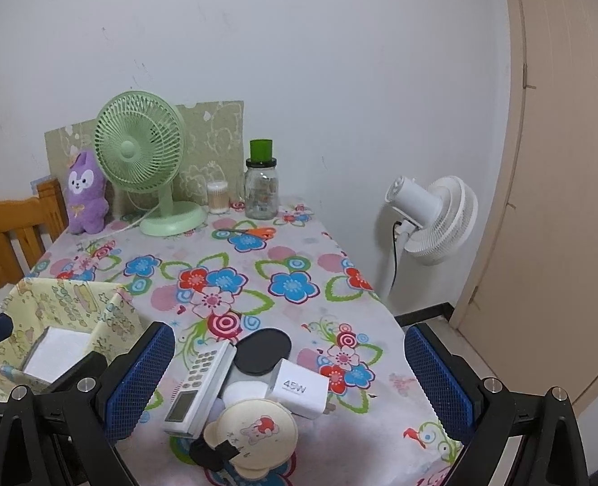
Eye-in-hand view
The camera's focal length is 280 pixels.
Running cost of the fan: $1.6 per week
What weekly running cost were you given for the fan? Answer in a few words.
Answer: $1.6 per week
Of the surface at column 424, row 223 and the remote at column 200, row 382, which one is farther from the camera?
Answer: Looks like the surface at column 424, row 223.
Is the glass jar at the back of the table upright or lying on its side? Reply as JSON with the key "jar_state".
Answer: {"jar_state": "upright"}
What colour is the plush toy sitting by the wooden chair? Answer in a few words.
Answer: Purple, with a white face.
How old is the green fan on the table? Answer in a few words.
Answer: Can't tell from the photo.
